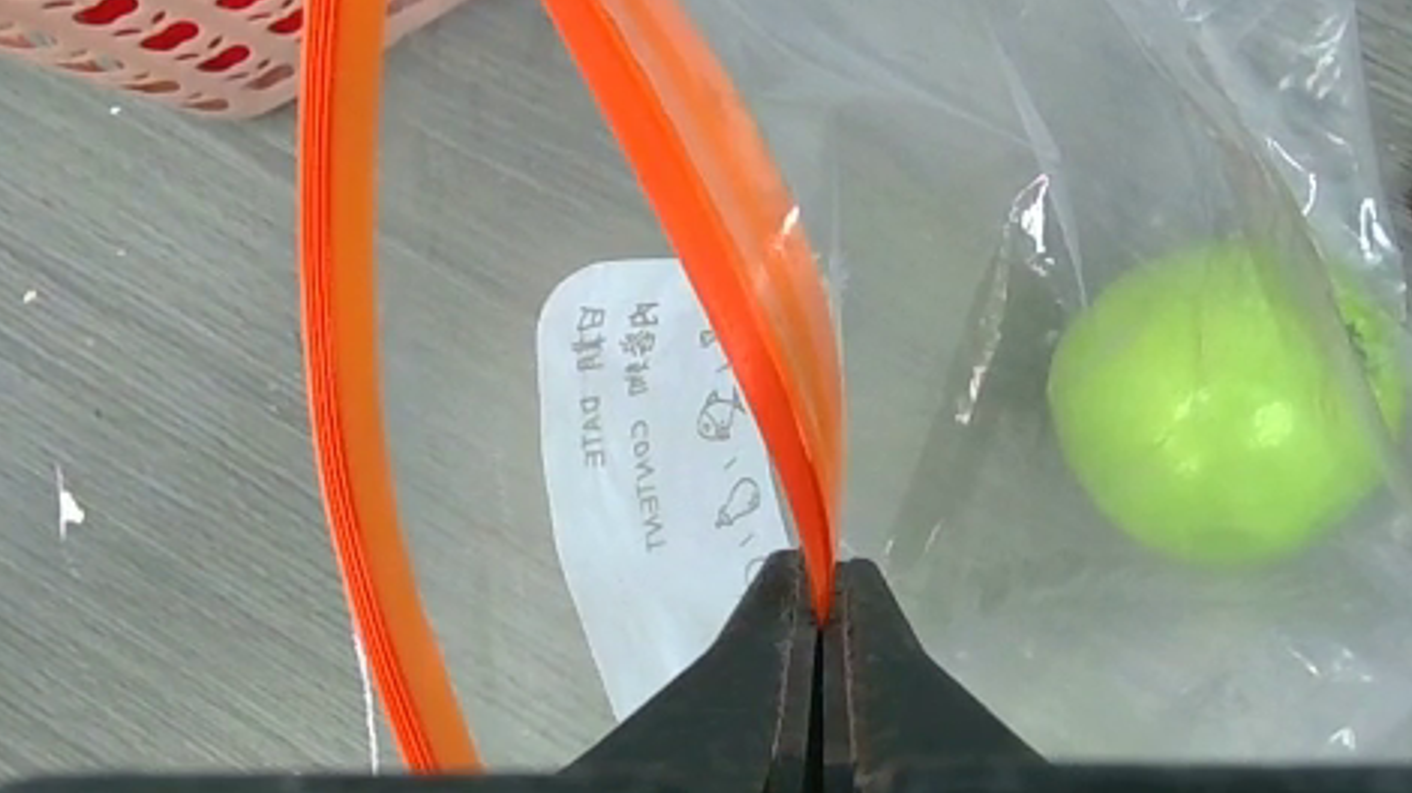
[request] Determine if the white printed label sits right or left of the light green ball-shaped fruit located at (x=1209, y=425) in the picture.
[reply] left
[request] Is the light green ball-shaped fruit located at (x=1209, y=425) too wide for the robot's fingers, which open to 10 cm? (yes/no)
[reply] no
